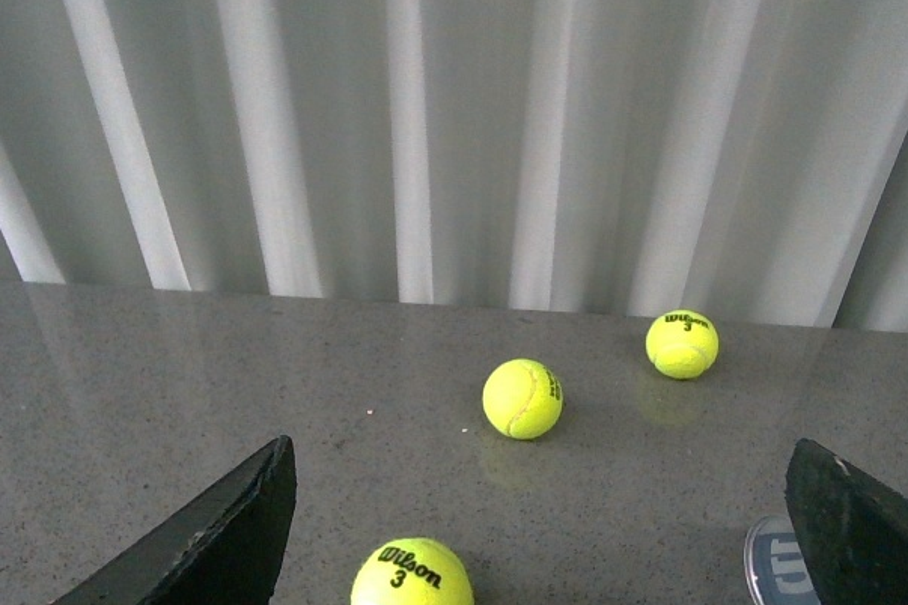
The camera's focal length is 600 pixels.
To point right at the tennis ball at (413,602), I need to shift 0.044 m left and 0.209 m down.
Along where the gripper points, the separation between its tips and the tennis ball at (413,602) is 0.125 m.
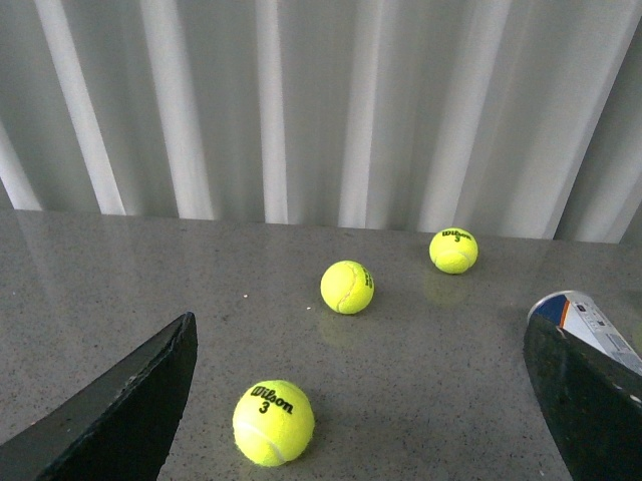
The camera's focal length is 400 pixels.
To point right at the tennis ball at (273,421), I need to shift 0.046 m left and 0.207 m down.
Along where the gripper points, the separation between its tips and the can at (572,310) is 0.219 m.
